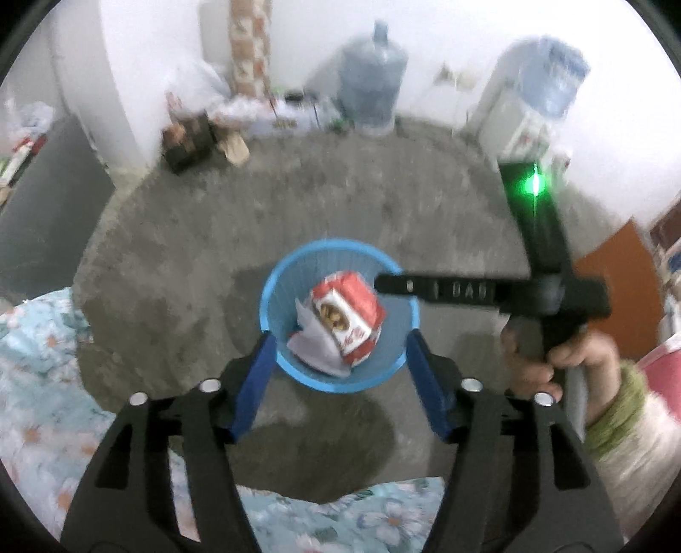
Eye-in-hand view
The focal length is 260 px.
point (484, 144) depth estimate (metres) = 1.073
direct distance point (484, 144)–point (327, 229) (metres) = 0.986
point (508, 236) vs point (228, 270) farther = point (508, 236)
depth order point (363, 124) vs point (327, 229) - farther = point (363, 124)
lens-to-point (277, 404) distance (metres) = 0.512
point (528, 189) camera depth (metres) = 0.128
